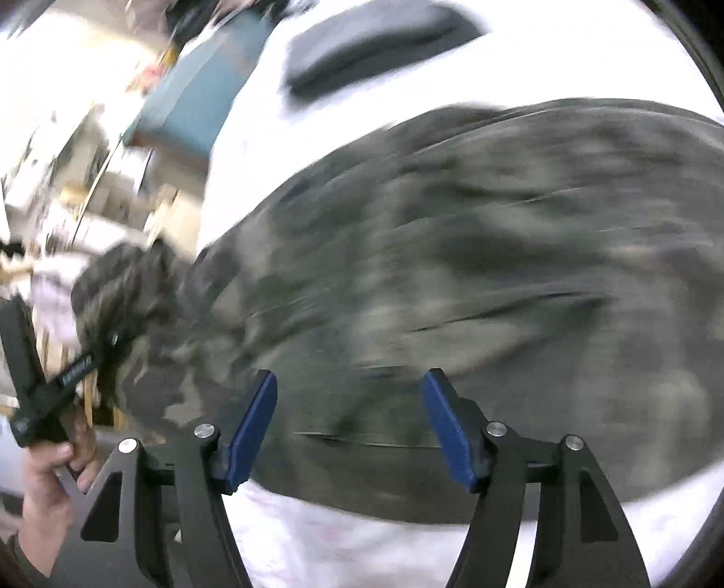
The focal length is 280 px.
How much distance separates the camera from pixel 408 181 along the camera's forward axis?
0.20m

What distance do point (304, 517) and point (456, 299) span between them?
0.22 m

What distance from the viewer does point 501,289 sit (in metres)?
0.16

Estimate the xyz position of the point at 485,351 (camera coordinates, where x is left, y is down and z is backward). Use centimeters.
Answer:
(-7.5, 3.4, -15.9)

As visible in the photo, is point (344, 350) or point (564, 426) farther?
point (344, 350)

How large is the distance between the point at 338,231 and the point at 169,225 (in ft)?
8.07

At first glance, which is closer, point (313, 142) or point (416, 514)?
point (416, 514)

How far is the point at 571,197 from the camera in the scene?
0.14 metres

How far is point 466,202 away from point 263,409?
170 mm

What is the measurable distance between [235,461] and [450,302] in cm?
15.3

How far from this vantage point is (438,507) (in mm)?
133

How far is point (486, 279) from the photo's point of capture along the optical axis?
169 mm

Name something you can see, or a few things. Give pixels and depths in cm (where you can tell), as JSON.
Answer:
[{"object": "pants", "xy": [452, 250], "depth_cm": 17.9}, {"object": "bunched cuff", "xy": [126, 291]}]

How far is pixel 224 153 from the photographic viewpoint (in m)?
0.42

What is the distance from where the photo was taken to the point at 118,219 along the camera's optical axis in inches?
75.93

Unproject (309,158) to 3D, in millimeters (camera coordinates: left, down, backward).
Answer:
(61, -164, -312)

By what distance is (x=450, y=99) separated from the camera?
0.762 feet
